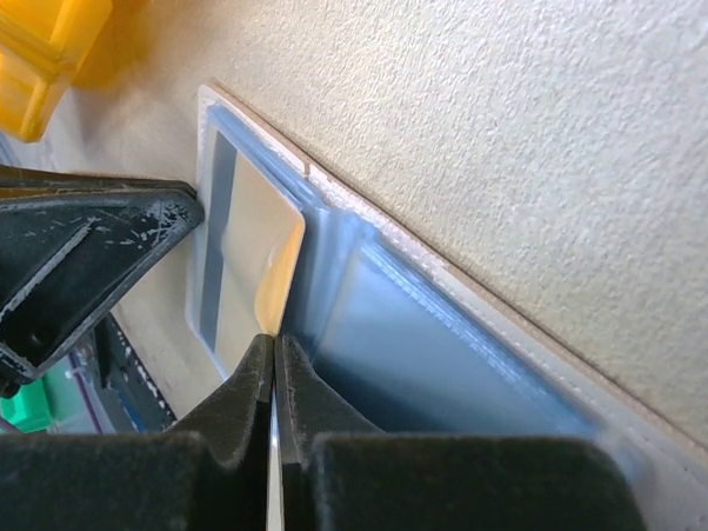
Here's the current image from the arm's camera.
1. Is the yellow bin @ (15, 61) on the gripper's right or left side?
left
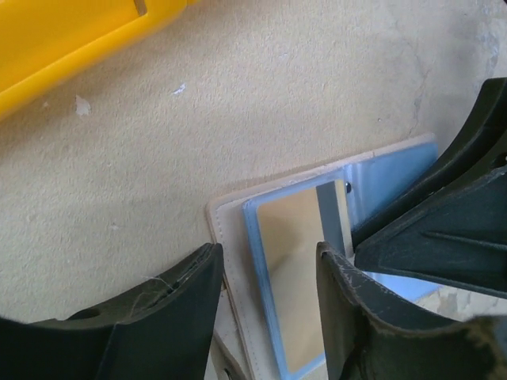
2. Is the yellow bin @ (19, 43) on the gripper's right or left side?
left
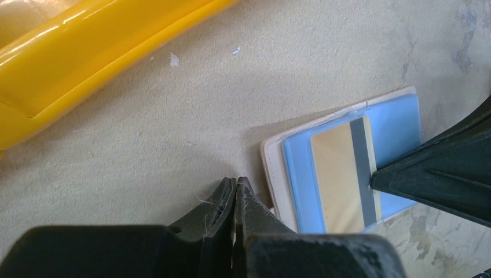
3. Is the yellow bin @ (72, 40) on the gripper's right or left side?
left
